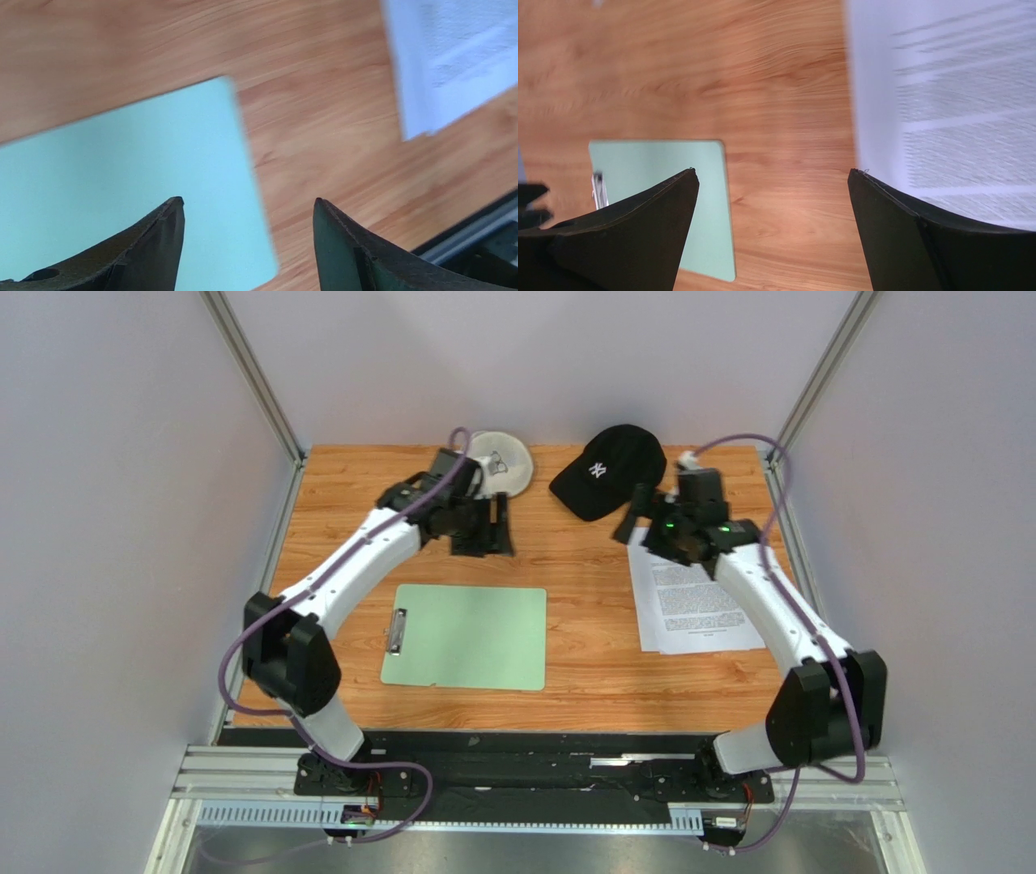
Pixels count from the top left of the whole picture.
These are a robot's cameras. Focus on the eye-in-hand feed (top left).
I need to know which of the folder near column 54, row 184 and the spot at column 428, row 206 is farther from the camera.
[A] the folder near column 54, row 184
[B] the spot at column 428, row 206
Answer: [B] the spot at column 428, row 206
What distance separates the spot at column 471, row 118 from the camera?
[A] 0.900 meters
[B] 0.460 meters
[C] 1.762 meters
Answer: [B] 0.460 meters
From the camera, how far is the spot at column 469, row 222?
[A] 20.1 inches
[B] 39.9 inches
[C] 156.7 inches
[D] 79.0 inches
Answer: [A] 20.1 inches
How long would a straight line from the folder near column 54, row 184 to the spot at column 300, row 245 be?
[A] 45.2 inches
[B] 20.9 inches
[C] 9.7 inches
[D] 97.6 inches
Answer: [C] 9.7 inches
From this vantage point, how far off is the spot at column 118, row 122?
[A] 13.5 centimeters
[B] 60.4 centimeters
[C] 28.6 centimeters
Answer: [C] 28.6 centimeters
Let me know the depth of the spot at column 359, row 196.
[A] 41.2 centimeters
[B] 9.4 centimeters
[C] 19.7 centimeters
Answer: [A] 41.2 centimeters
